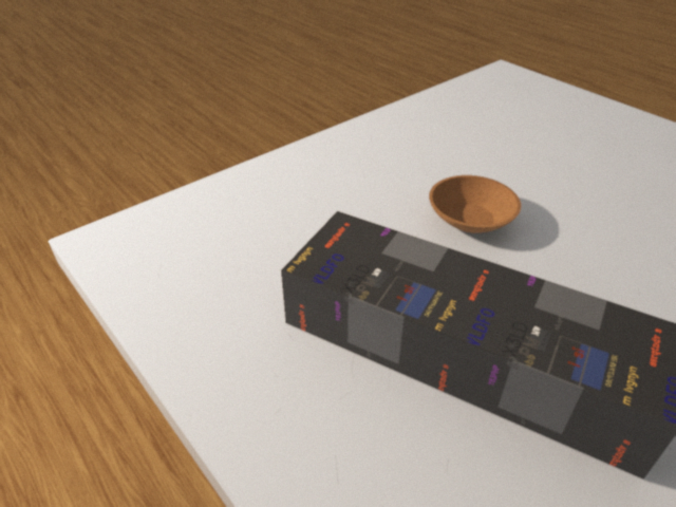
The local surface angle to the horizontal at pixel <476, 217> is 0°.
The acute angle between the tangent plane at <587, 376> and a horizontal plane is 0°.
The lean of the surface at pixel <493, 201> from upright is 46°.
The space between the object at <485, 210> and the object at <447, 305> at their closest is 7.3cm.
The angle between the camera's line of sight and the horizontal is 41°.
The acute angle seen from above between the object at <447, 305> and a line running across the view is 29°.
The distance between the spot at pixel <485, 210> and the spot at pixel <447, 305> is 19.5cm.
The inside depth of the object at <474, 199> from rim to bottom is 2.0cm.
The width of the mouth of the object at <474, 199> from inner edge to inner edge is 7.6cm.
